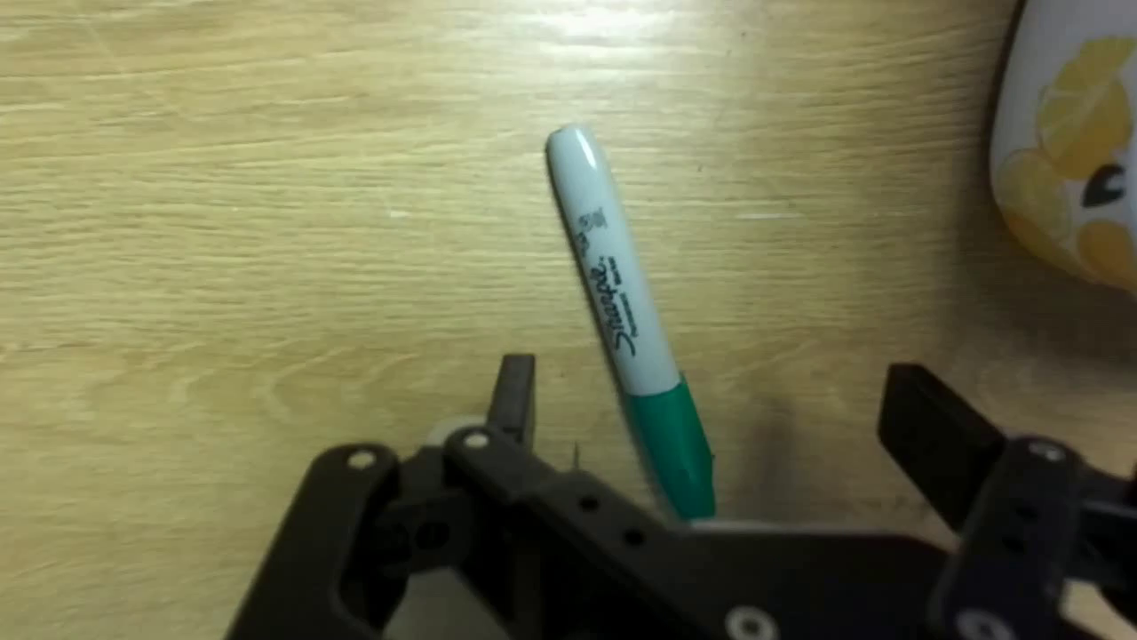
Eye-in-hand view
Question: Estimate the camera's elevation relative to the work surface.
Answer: about 22.1 cm

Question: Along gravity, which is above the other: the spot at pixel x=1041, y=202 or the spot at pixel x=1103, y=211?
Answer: the spot at pixel x=1103, y=211

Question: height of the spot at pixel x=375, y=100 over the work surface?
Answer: about 0.0 cm

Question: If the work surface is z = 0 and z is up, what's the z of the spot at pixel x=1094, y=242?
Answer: about 5.5 cm

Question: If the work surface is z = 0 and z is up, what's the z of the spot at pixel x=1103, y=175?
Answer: about 5.8 cm

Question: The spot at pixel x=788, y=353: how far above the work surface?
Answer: about 0.0 cm

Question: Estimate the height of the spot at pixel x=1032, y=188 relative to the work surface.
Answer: about 3.2 cm

